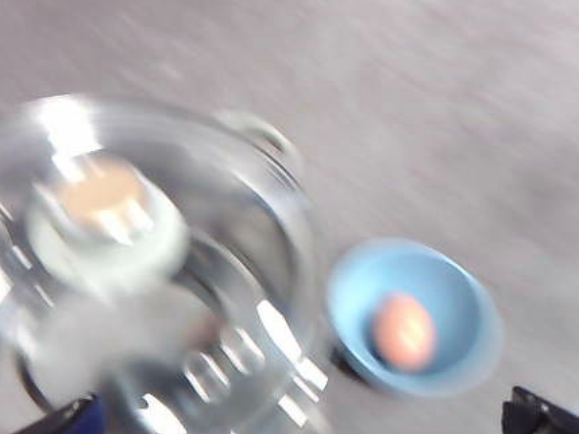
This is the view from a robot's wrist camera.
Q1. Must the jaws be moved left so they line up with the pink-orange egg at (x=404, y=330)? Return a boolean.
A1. false

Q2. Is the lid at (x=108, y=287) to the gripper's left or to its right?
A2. left

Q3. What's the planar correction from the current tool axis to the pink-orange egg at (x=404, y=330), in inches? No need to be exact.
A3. right 3 inches, down 5 inches

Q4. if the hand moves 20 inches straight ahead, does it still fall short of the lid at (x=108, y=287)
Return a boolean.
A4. false

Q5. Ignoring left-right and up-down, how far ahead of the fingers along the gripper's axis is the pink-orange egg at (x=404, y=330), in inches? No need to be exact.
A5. 12 inches

